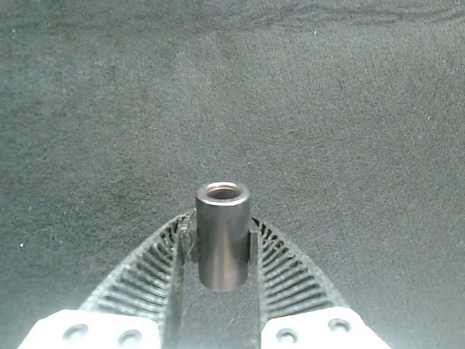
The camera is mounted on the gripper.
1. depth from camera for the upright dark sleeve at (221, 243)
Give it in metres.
Roughly 0.117 metres
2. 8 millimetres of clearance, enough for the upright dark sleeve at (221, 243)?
No
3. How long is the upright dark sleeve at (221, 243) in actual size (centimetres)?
Roughly 4.1 centimetres
